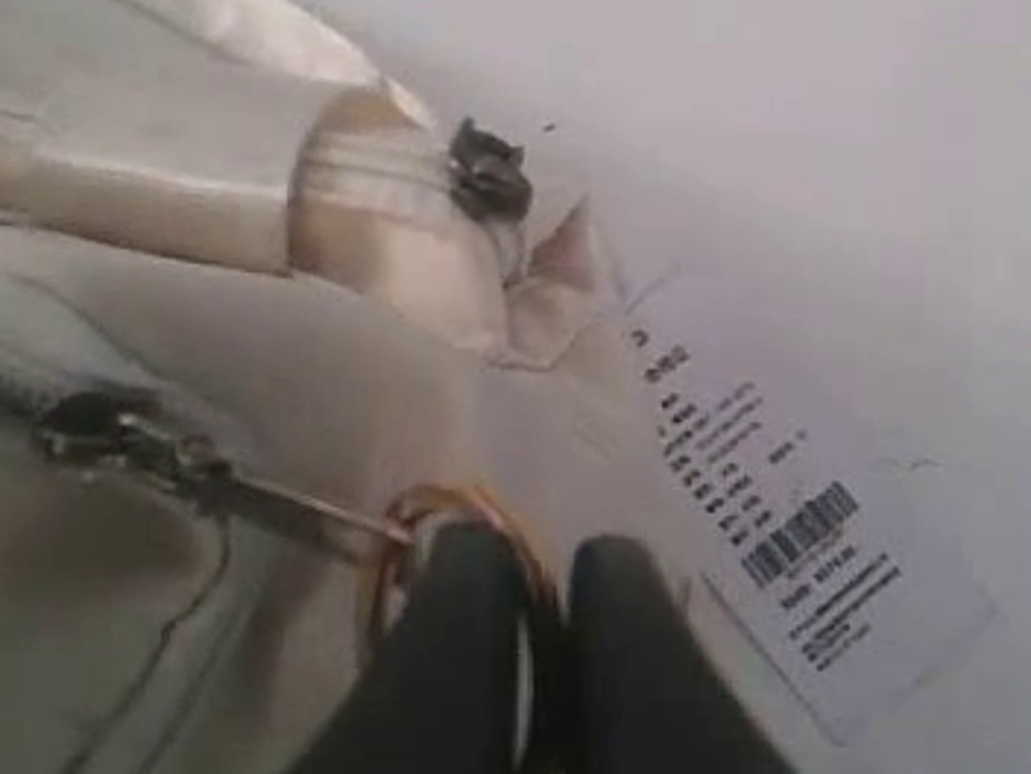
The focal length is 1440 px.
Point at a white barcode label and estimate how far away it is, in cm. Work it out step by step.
Pixel: (891, 611)
Endpoints: (638, 305), (930, 672)
Apparent span = sqrt((930 - 638)^2 + (672 - 305)^2) = 469 px
Actual span: about 10.8 cm
Distance from the camera = focal length * actual span / apparent span = 1440 * 10.8 / 469 = 33.2 cm
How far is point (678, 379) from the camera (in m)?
0.35
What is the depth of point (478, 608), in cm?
10.1
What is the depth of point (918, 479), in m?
0.34
